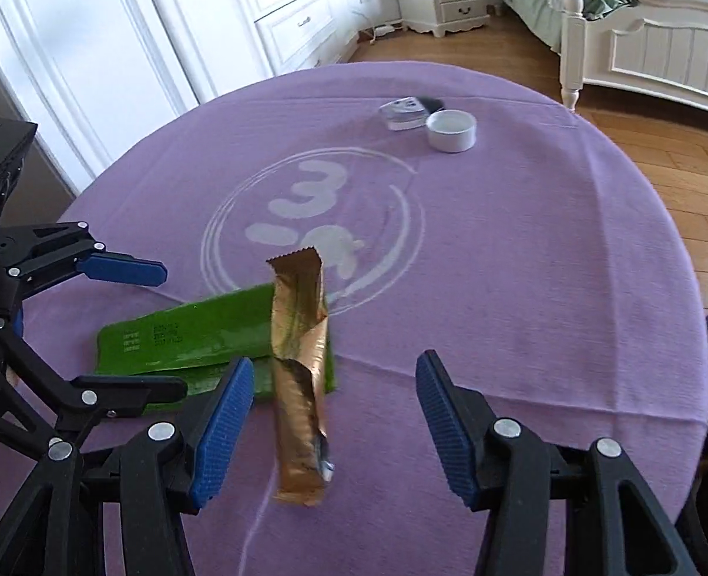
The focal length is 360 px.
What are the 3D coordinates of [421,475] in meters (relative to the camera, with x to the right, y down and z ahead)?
(0.027, 0.073, 0.126)

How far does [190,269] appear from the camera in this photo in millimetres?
222

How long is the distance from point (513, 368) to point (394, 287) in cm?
7.2

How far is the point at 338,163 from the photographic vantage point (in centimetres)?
25.7

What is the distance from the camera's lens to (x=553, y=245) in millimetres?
173

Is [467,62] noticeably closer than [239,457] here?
No

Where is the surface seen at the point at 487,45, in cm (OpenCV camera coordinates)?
(86.8, -149.7, 178.8)

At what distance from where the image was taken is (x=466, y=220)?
0.653ft

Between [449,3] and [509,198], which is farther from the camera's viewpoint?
[449,3]

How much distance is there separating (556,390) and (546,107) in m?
0.236

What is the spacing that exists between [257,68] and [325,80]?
0.900 m

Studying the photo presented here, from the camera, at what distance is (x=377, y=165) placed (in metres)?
0.247

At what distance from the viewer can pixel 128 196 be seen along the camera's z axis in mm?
304

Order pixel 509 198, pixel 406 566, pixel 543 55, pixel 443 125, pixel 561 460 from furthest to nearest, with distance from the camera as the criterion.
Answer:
pixel 543 55 > pixel 443 125 > pixel 509 198 > pixel 406 566 > pixel 561 460

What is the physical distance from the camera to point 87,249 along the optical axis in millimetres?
176

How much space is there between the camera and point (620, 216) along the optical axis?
0.168 meters

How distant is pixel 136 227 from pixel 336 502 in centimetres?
26.7
